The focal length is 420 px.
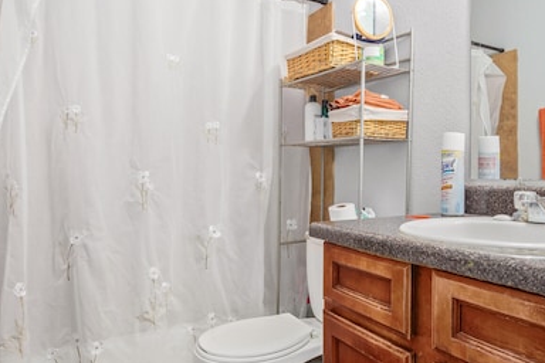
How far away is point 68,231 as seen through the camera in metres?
1.73

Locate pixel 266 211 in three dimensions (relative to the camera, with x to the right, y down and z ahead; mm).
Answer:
(-19, 143, 2002)

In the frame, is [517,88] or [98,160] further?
[98,160]

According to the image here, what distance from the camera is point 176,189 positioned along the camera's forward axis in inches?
73.3

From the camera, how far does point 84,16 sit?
1.74m

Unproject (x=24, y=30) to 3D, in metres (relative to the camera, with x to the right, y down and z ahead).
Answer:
(-0.88, -0.55, 1.65)

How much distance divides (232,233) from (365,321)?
1.10 meters

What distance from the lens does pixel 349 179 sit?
6.24 ft

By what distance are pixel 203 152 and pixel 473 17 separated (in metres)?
1.20

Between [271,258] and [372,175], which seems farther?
[271,258]

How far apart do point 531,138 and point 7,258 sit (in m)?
1.77

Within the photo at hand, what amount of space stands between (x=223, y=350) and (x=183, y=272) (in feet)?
1.68

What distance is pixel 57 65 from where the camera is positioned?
1712mm

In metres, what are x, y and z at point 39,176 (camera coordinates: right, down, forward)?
(-0.85, -0.02, 1.70)

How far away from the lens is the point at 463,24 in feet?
4.28

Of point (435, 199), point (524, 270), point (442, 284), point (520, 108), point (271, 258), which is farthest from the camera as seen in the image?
point (271, 258)

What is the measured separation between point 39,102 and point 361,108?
3.90ft

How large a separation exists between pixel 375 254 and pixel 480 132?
0.66 m

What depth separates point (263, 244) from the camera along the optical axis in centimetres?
200

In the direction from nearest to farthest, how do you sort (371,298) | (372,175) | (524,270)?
(524,270)
(371,298)
(372,175)

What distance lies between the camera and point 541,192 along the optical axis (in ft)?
3.49

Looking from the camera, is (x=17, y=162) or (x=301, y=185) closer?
(x=17, y=162)

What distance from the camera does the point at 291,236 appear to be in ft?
6.88
